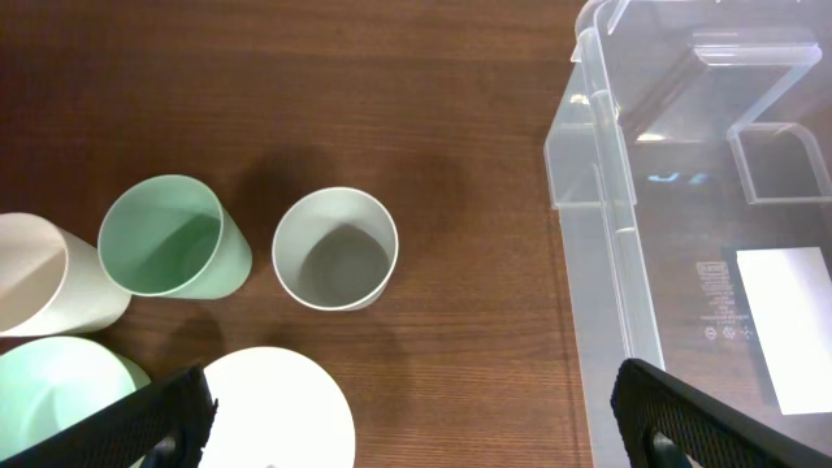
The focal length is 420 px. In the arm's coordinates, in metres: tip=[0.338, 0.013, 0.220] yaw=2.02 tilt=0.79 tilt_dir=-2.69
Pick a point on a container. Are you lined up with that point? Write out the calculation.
Container: pixel (689, 142)
Spot straight below the gripper: (413, 381)
Error right in the picture ≈ 0.246 m
Error up in the picture ≈ 0.207 m
Picture right, in the arm's axes = (cos(yaw), sin(yaw)) = (cos(2.02), sin(2.02)) = (-0.434, 0.901)
Picture up, in the arm's axes = (-sin(yaw), cos(yaw)) = (-0.901, -0.434)
Move = error right · picture right + error up · picture up = 0.246 · (-0.434, 0.901) + 0.207 · (-0.901, -0.434) = (-0.293, 0.132) m
Target = tip + move = (0.338, 0.013) + (-0.293, 0.132) = (0.045, 0.145) m
Length of the move = √((-0.293)² + 0.132²) = 0.321 m
Lined up (within 0.02 m)? 0.321 ≥ 0.02, so no
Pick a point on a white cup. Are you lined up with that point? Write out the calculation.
White cup: pixel (336, 238)
Spot straight below the gripper: (413, 381)
Error right in the picture ≈ -0.064 m
Error up in the picture ≈ 0.107 m
Picture right, in the arm's axes = (cos(yaw), sin(yaw)) = (cos(2.02), sin(2.02)) = (-0.434, 0.901)
Picture up, in the arm's axes = (-sin(yaw), cos(yaw)) = (-0.901, -0.434)
Move = error right · picture right + error up · picture up = -0.064 · (-0.434, 0.901) + 0.107 · (-0.901, -0.434) = (-0.069, -0.104) m
Target = tip + move = (0.338, 0.013) + (-0.069, -0.104) = (0.269, -0.091) m
Length of the move = √((-0.069)² + (-0.104)²) = 0.125 m
Lined up (within 0.02 m)? 0.125 ≥ 0.02, so no
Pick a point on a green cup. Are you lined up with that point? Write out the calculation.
Green cup: pixel (174, 252)
Spot straight below the gripper: (413, 381)
Error right in the picture ≈ -0.185 m
Error up in the picture ≈ 0.090 m
Picture right, in the arm's axes = (cos(yaw), sin(yaw)) = (cos(2.02), sin(2.02)) = (-0.434, 0.901)
Picture up, in the arm's axes = (-sin(yaw), cos(yaw)) = (-0.901, -0.434)
Move = error right · picture right + error up · picture up = -0.185 · (-0.434, 0.901) + 0.090 · (-0.901, -0.434) = (-0.001, -0.206) m
Target = tip + move = (0.338, 0.013) + (-0.001, -0.206) = (0.337, -0.193) m
Length of the move = √((-0.001)² + (-0.206)²) = 0.206 m
Lined up (within 0.02 m)? 0.206 ≥ 0.02, so no
